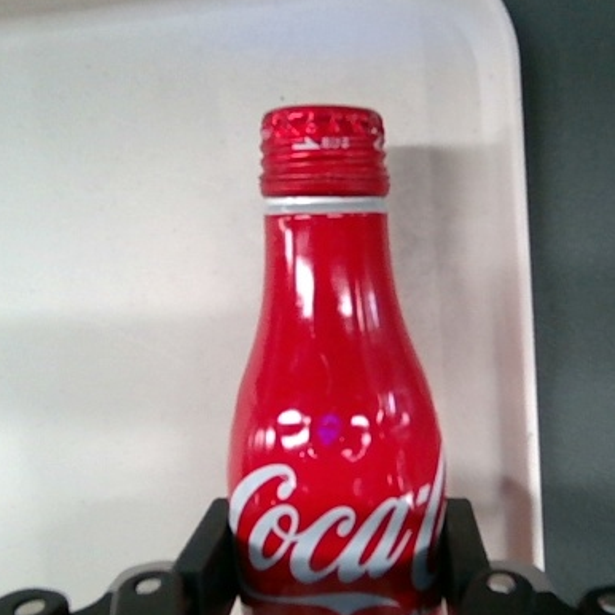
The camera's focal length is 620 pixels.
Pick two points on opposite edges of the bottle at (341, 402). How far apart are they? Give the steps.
True size ≈ 4.3 cm
Edges: (238, 402), (430, 402)
Size in pixels = 430 − 238 = 192 px
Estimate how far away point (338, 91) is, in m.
0.178
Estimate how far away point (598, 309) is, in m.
0.179
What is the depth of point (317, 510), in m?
0.125
